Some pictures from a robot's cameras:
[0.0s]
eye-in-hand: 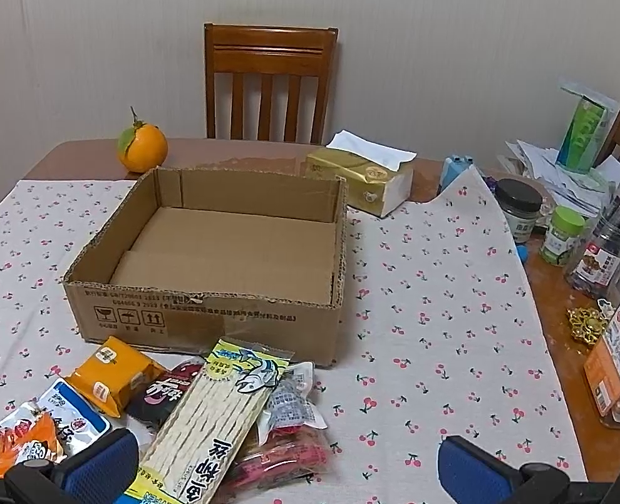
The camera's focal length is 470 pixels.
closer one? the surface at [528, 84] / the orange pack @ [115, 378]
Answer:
The orange pack @ [115, 378].
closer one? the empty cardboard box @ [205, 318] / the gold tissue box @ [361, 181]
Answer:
The empty cardboard box.
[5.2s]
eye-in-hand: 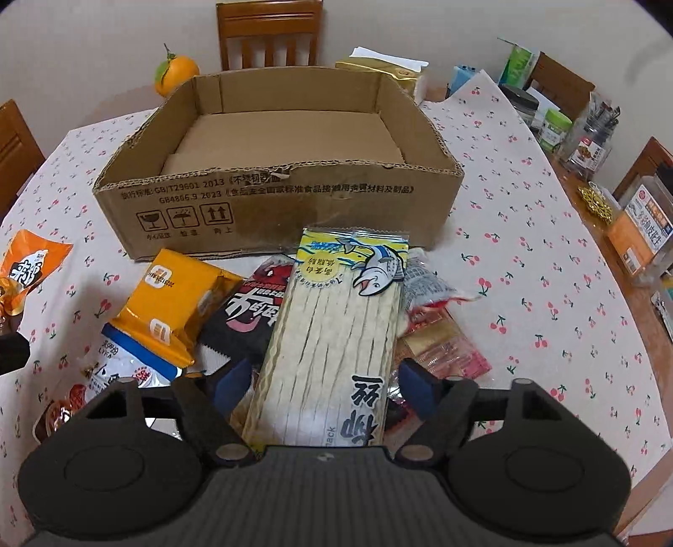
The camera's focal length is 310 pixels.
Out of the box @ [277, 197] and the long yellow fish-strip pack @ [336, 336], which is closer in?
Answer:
The long yellow fish-strip pack.
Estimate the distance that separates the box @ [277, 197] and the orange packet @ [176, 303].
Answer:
9.0cm.
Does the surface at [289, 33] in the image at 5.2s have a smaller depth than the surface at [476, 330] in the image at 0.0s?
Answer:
No.
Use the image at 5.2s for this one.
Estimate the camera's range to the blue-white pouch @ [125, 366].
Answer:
16.6cm.
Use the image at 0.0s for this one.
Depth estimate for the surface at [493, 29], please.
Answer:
125.7cm.
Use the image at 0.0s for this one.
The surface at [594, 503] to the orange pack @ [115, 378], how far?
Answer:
37.1cm.
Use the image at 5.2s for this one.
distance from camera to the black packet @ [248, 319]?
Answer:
17.9cm.
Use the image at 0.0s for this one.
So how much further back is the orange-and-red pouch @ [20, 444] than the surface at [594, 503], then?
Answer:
24.5cm.
